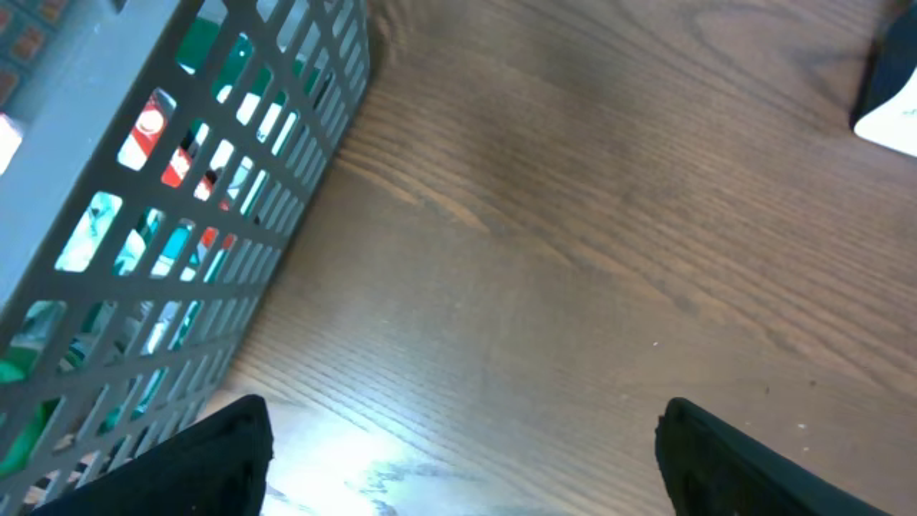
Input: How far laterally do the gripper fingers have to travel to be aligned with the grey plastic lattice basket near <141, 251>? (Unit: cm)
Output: left: 12 cm
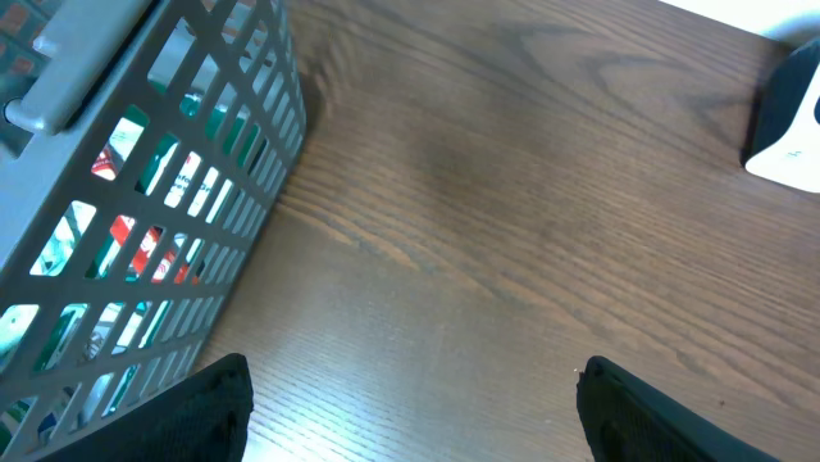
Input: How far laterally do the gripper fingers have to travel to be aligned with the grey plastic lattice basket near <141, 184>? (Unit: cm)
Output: left: 11 cm
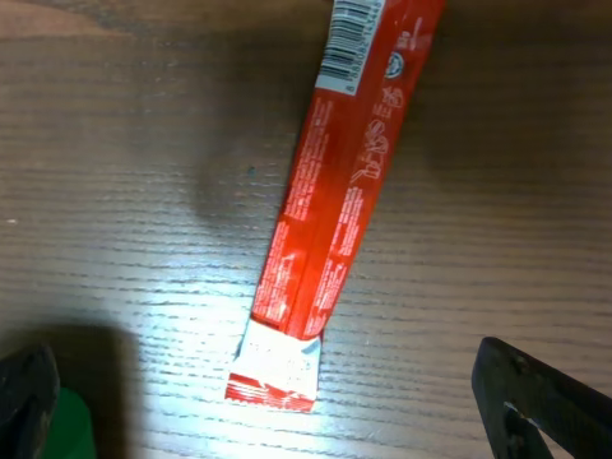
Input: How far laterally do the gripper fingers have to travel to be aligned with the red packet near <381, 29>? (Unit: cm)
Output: right: 4 cm
